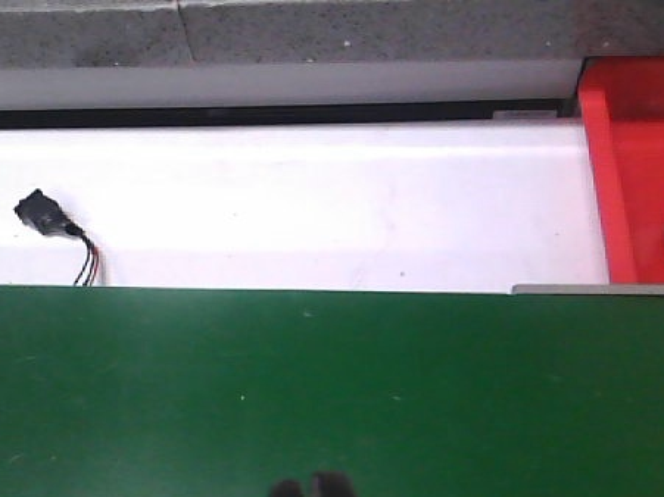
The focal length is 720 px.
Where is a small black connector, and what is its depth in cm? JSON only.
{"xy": [39, 212], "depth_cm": 42.7}
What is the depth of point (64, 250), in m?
0.426
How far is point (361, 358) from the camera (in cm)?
29.2
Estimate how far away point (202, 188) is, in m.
0.439
